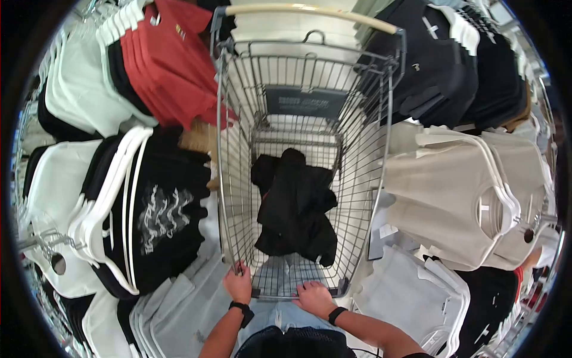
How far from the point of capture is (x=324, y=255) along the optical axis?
71.9 centimetres

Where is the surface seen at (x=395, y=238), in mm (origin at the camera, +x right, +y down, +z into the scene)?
(918, 469, 1363)

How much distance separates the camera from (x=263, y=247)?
0.746 metres

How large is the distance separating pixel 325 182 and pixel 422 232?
0.515 m

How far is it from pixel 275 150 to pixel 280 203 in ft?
0.816

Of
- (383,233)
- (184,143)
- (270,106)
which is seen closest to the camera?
(270,106)

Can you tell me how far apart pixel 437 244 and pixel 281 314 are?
67.8cm

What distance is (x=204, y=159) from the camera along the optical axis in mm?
885

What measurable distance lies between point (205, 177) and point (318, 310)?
0.824 metres

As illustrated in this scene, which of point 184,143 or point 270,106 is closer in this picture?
point 270,106

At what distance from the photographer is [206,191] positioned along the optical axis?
36.35 inches

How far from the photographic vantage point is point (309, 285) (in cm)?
53.0

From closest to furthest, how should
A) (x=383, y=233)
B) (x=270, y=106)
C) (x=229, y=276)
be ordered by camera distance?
(x=229, y=276) < (x=270, y=106) < (x=383, y=233)

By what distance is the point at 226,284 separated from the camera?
18.33 inches

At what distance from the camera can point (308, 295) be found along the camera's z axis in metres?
0.498

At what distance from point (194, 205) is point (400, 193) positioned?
3.390 ft

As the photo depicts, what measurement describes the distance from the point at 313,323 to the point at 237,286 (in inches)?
10.18

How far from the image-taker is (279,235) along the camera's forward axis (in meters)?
0.720

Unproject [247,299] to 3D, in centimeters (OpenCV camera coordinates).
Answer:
(-12.7, 33.9, 45.5)

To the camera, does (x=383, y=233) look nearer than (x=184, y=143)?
No

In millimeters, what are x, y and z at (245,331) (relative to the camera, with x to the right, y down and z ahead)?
(-152, 493, 453)

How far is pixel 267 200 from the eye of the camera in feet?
2.353
